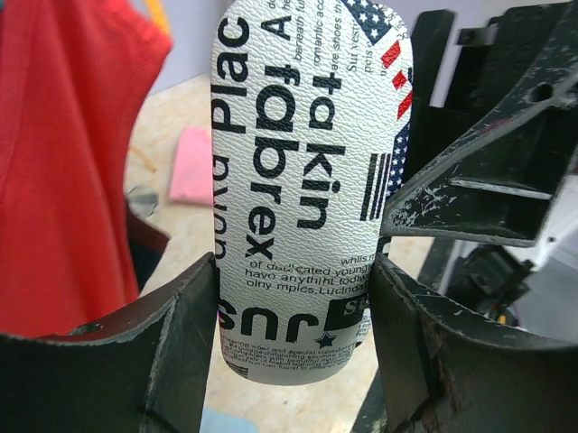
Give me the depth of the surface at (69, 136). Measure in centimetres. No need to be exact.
About 17cm.
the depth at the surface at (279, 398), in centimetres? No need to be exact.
The camera is 44cm from the surface at (279, 398).
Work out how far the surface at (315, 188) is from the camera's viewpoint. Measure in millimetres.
Approximately 108mm.
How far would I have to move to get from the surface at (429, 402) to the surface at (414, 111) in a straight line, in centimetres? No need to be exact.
approx 17cm
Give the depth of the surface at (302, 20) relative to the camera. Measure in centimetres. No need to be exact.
It's 9cm away.
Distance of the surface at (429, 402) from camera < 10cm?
yes
